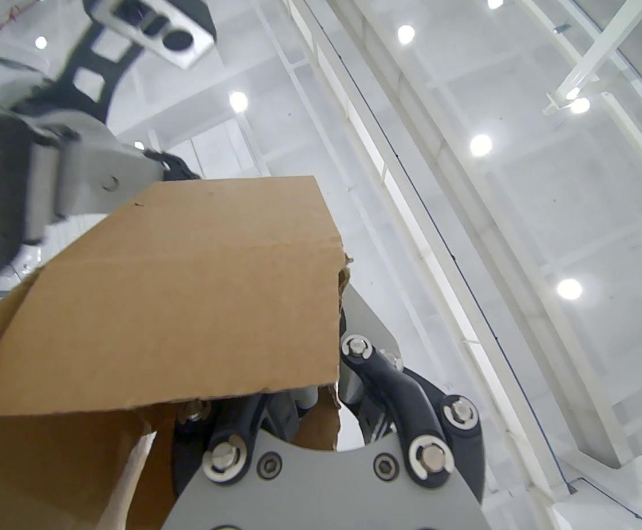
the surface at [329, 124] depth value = 14.1 ft.
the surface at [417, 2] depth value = 12.8 ft.
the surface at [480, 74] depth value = 11.8 ft.
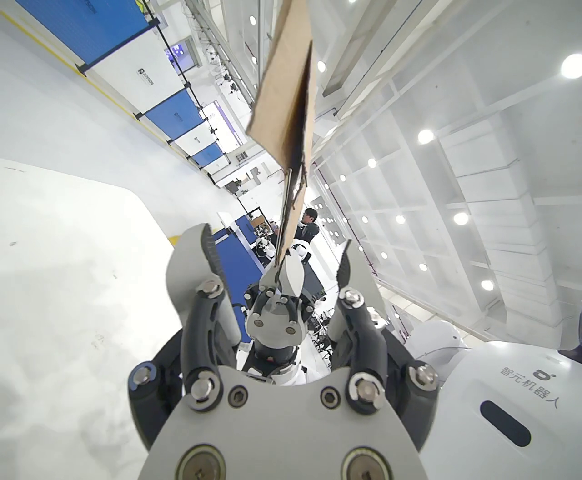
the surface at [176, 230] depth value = 8.6 ft.
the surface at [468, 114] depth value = 9.4 ft.
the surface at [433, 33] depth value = 8.7 ft.
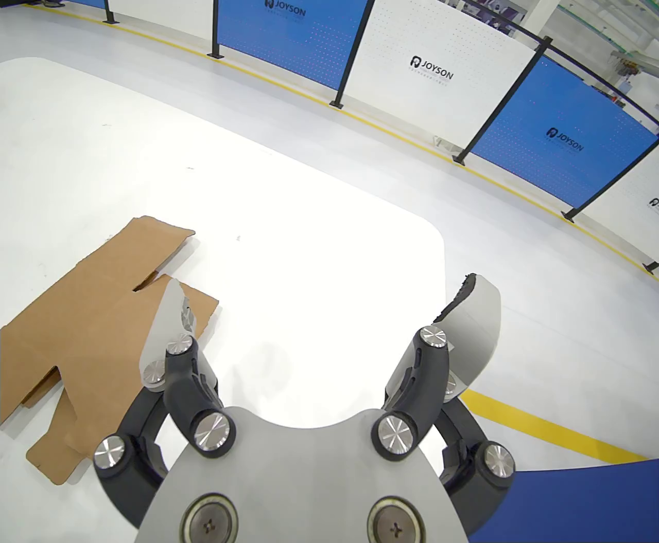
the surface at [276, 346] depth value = 0.8 ft.
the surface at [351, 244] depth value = 1.2 ft.
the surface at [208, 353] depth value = 0.8 ft.
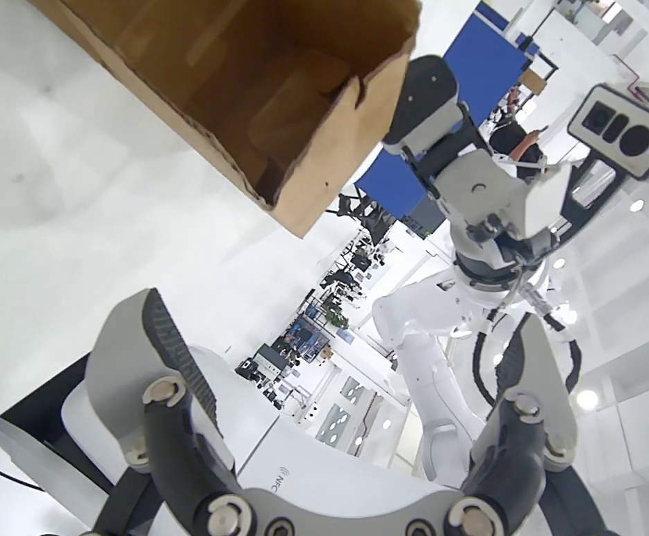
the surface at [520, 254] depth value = 0.7 ft.
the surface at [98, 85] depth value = 0.4 ft.
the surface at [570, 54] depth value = 15.6 ft.
